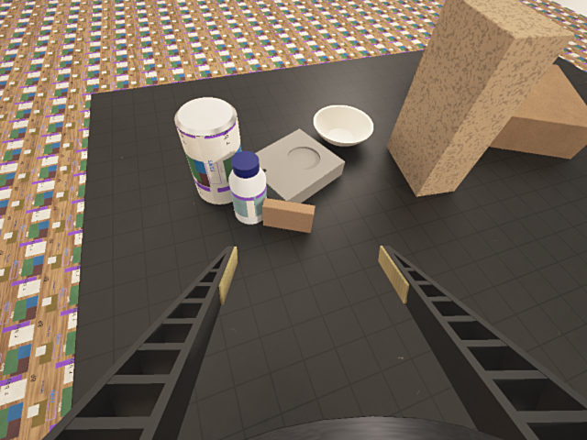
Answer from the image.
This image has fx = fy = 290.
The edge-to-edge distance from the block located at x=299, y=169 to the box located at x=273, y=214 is 11 millimeters.
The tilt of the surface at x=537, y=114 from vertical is 90°.
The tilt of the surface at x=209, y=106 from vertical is 90°.
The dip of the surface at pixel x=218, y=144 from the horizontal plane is 90°.
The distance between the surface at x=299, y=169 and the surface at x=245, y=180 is 108 millimeters.
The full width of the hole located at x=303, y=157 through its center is 48 millimeters.
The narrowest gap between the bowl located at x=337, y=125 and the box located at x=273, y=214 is 139 millimeters.
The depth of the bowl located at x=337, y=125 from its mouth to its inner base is 26 millimeters.
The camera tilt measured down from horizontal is 55°.
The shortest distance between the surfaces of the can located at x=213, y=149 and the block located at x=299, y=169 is 6 millimeters.
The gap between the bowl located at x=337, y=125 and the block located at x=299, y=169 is 14 millimeters.
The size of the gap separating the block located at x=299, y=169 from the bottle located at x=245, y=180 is 11 millimeters.
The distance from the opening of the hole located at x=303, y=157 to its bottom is 4 millimeters.
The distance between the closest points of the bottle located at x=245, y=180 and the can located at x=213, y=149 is 4 millimeters.
